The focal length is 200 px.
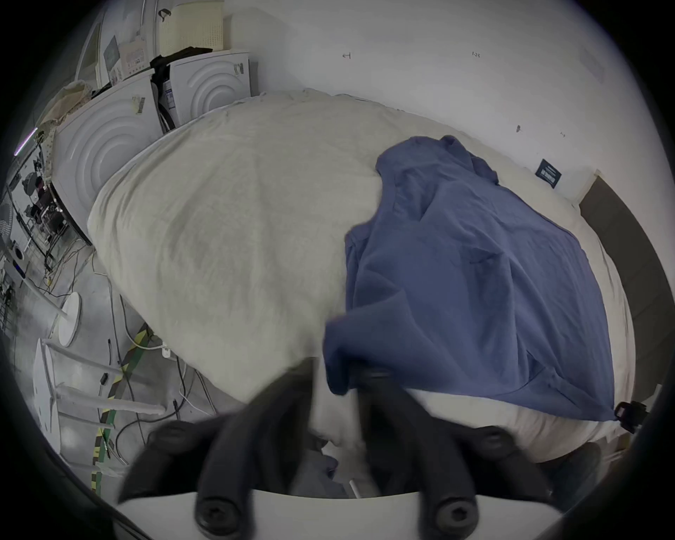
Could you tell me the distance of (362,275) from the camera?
16.6 centimetres

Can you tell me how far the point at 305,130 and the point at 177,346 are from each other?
457 mm

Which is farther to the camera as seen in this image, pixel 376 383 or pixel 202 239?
pixel 202 239

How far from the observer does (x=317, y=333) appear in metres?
0.16

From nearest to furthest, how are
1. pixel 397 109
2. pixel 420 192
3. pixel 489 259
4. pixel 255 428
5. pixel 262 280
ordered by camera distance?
pixel 255 428
pixel 262 280
pixel 489 259
pixel 420 192
pixel 397 109

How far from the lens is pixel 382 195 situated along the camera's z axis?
245 mm

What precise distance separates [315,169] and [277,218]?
11.8cm

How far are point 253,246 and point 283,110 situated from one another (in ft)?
1.89

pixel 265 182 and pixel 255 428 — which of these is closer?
pixel 255 428

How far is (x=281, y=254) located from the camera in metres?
0.19

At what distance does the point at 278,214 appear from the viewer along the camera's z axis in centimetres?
22.0

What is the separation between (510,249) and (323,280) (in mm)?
267

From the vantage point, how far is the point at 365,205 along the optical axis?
239mm

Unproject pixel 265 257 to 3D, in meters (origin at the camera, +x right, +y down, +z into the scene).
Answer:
(-0.071, -0.013, 0.188)

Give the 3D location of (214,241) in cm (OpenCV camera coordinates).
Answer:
(-13.7, -3.3, 19.5)

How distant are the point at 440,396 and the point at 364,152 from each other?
0.38 metres

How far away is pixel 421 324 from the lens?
14.8 centimetres

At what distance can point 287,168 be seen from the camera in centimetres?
27.7

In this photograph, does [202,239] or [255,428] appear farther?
[202,239]

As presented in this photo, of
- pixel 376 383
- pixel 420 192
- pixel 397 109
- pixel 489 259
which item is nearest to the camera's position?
pixel 376 383

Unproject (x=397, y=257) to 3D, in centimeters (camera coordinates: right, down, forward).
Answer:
(5.4, -1.2, 17.7)

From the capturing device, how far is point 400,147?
315mm

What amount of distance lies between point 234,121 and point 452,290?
0.67 meters
